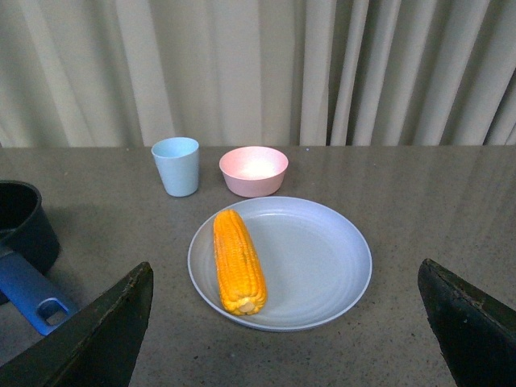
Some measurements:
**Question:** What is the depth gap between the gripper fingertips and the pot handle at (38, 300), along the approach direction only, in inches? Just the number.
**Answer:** 4.2

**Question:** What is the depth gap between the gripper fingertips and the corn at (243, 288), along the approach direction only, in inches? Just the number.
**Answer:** 6.5

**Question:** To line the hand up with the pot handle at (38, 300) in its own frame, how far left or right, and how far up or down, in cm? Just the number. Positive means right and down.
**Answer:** [-18.9, 13.5]

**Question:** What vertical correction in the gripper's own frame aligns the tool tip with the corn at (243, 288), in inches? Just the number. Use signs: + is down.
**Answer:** 7.0

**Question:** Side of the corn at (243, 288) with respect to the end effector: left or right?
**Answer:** left

